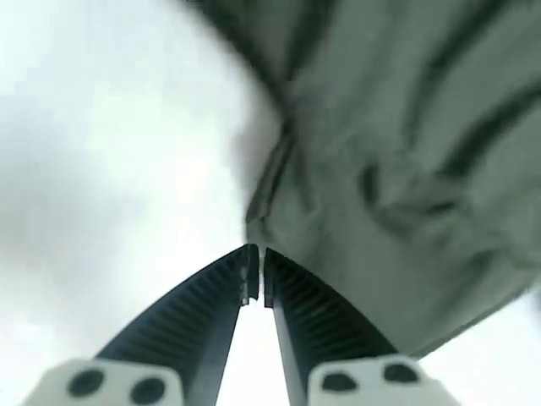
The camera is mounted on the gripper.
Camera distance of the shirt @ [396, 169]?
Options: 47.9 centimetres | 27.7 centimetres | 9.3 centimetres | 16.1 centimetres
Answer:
16.1 centimetres
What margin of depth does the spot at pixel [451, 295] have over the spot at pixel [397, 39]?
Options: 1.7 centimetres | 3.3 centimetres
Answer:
3.3 centimetres
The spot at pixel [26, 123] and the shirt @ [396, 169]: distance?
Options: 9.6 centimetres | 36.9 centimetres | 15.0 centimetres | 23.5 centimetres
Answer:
15.0 centimetres
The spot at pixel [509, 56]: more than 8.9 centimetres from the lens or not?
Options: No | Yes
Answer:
Yes
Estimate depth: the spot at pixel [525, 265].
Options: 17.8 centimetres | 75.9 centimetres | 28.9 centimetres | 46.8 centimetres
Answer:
17.8 centimetres
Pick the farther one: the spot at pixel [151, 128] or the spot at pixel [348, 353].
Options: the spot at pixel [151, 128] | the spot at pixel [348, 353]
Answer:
the spot at pixel [151, 128]
